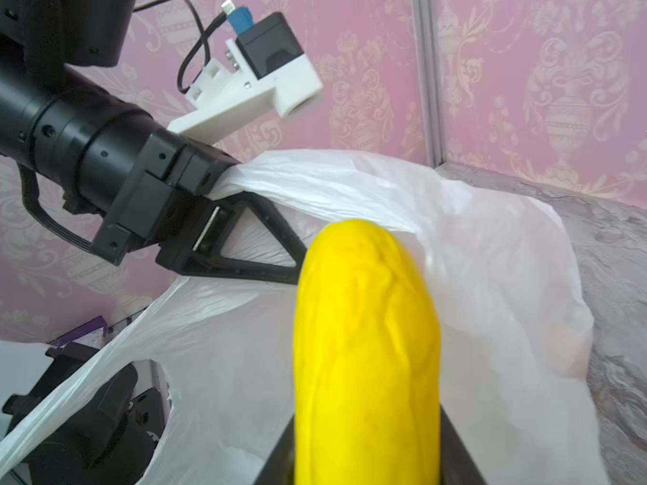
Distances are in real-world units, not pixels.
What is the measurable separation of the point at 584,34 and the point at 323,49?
0.451m

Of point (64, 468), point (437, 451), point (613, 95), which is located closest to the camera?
point (437, 451)

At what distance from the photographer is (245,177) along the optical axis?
0.181m

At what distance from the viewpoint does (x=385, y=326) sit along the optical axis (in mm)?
75

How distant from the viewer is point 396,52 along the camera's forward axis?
0.706m

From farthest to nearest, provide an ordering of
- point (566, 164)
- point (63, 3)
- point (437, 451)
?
point (566, 164)
point (63, 3)
point (437, 451)

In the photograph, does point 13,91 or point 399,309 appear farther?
point 13,91

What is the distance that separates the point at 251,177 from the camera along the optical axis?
18.1 cm

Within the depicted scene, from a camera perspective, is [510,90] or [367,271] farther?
[510,90]

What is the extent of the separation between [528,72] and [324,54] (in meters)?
0.393

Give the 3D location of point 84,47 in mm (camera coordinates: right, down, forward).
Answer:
(-119, -92, 181)

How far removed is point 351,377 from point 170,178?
0.135 metres

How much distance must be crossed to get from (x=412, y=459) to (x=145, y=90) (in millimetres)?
617

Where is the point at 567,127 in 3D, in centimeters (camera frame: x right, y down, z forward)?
(44.9, -19.9, 53.2)

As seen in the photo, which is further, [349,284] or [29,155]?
[29,155]

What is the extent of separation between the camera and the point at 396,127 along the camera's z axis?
0.773 m

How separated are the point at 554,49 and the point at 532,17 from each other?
67 mm

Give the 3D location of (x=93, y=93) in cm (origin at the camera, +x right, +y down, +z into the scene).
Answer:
(-12.2, -7.5, 19.2)

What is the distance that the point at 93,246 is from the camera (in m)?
0.179

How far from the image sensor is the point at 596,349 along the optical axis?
1.034 ft

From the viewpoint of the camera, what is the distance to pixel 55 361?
0.323 meters

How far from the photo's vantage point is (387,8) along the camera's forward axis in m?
0.663

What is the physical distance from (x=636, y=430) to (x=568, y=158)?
472 mm
